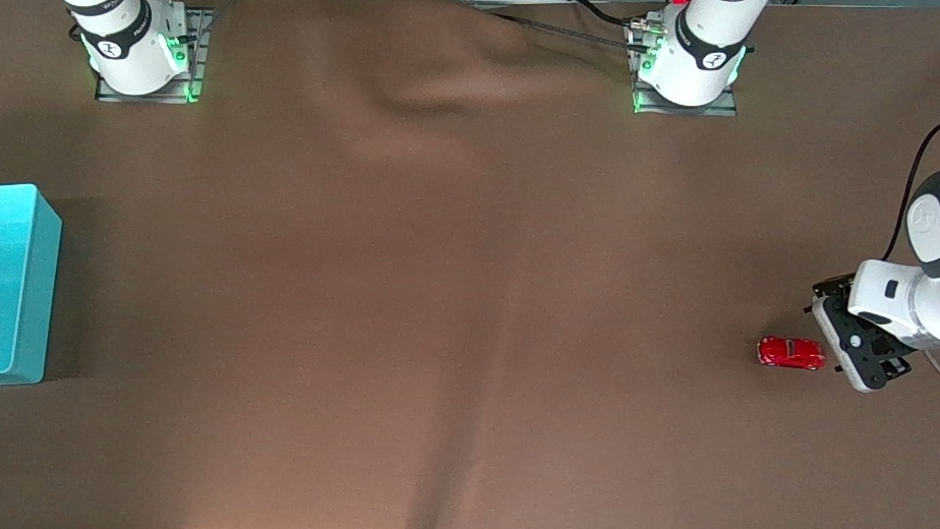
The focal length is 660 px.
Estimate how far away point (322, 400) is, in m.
1.069
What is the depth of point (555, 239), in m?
1.161
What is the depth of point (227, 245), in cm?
115.4
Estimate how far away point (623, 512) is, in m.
1.016
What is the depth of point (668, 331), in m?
1.102
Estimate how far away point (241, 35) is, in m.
1.300
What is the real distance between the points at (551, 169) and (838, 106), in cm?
56.8
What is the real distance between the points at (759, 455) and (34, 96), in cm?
143.0
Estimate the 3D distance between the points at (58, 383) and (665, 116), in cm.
116.2
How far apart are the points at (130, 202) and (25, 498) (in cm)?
52.3
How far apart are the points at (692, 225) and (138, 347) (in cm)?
97.2
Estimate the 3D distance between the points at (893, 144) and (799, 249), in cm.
29.9
